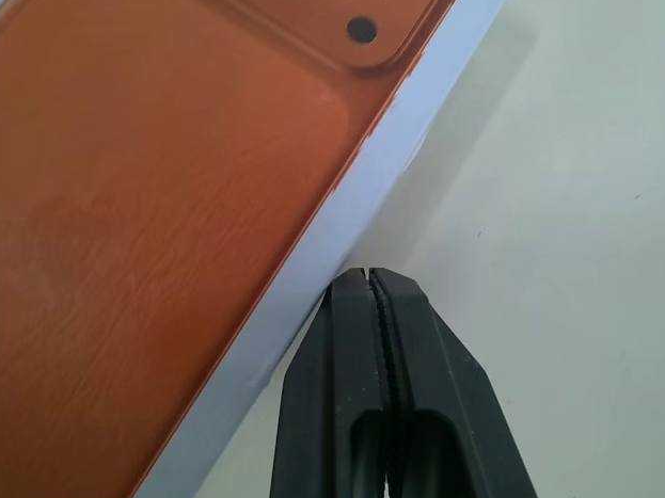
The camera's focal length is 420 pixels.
Prompt: Report the depth value at point column 56, row 258. In centimetres, please. Format: JSON
Response: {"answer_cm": 8.7}

Prompt: Report the depth value at point column 302, row 230. In centimetres, please. Format: JSON
Response: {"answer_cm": 8.8}

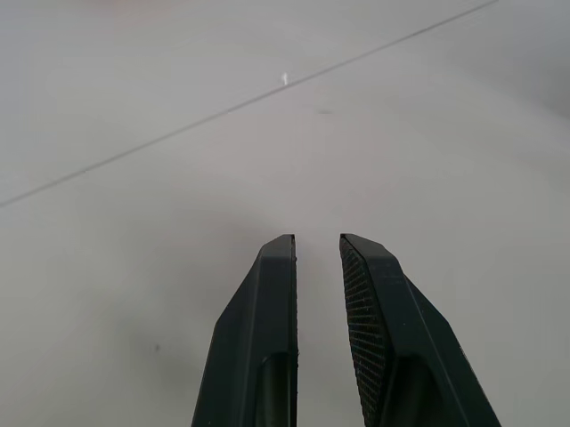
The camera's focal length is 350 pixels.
Prompt: Report the depth value at point column 374, row 284. In centimetres, please. Format: JSON
Response: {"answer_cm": 6.9}

Prompt: Report the depth value at point column 402, row 326. In centimetres, please. Format: JSON
Response: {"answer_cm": 6.2}

